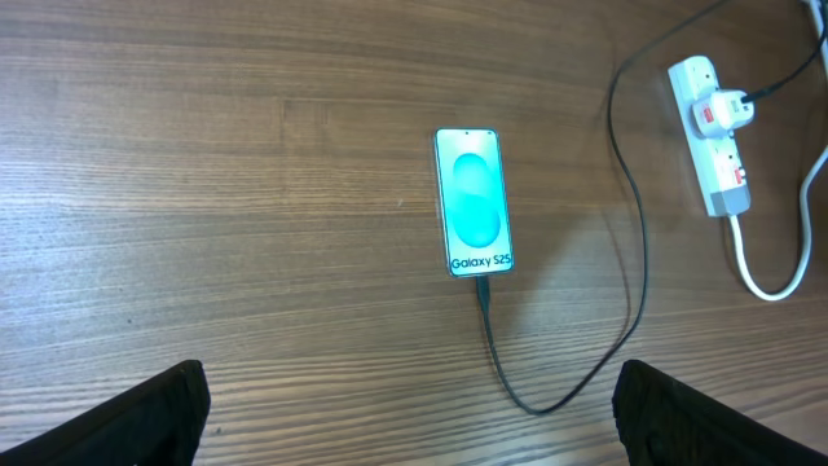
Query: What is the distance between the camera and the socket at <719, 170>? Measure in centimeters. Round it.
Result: 52
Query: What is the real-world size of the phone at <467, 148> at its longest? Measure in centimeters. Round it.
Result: 14
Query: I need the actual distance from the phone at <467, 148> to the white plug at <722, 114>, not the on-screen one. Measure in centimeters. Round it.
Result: 32
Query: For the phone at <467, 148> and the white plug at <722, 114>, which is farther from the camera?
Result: white plug
